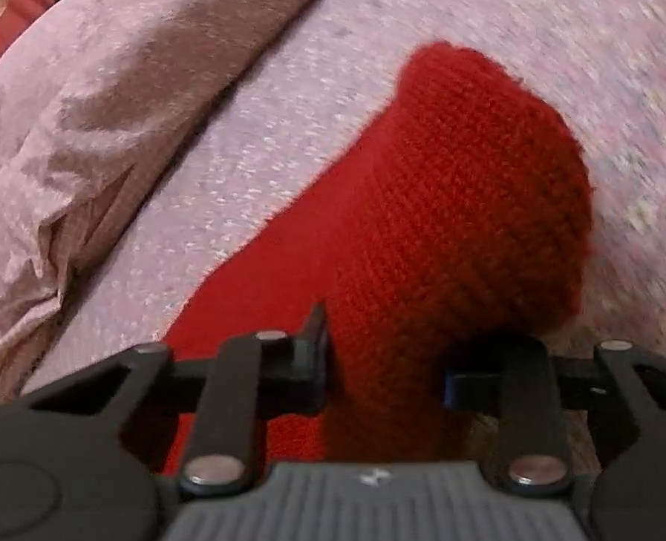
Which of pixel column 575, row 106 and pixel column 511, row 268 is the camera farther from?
pixel column 575, row 106
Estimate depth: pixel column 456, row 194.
around 98 millimetres
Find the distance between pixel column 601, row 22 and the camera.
around 219 millimetres
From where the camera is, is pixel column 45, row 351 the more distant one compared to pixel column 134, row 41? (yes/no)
yes
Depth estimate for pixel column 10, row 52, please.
around 974 millimetres
